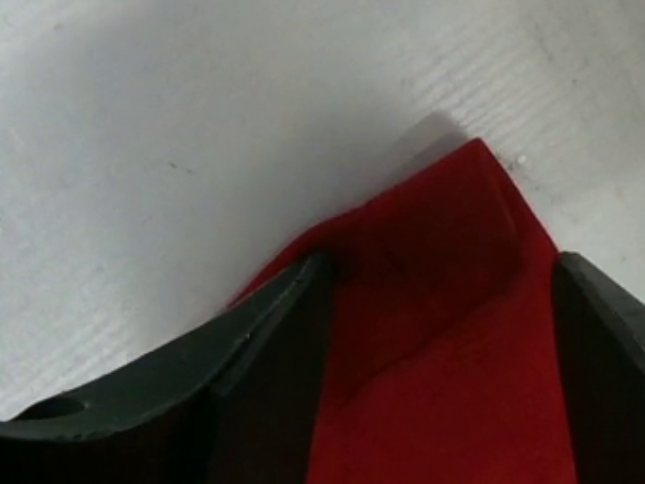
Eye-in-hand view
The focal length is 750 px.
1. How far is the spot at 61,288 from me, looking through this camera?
Estimated at 150 millimetres.
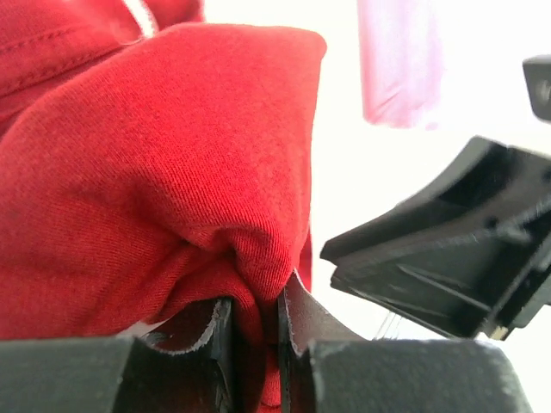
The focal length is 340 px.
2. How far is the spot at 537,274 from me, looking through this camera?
Estimated at 165 millimetres.
